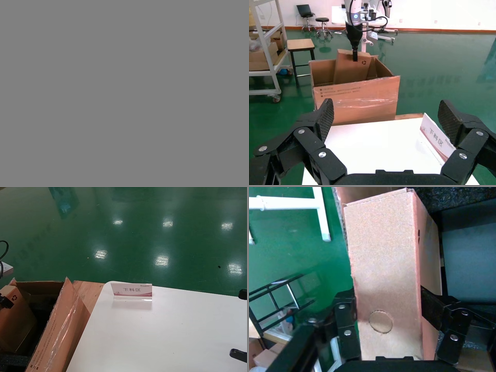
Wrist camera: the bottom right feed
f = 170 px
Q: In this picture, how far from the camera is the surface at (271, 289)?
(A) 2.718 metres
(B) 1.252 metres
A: (B)
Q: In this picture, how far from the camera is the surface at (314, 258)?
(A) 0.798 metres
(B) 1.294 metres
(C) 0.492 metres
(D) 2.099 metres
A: (B)
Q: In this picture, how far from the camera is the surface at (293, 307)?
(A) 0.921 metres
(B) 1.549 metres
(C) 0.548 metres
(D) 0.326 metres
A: (B)
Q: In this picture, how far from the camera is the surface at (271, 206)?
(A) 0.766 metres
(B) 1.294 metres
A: (A)
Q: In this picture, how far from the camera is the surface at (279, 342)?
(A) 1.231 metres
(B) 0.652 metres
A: (A)
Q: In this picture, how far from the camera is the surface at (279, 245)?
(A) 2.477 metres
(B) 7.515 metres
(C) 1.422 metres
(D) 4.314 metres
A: (C)
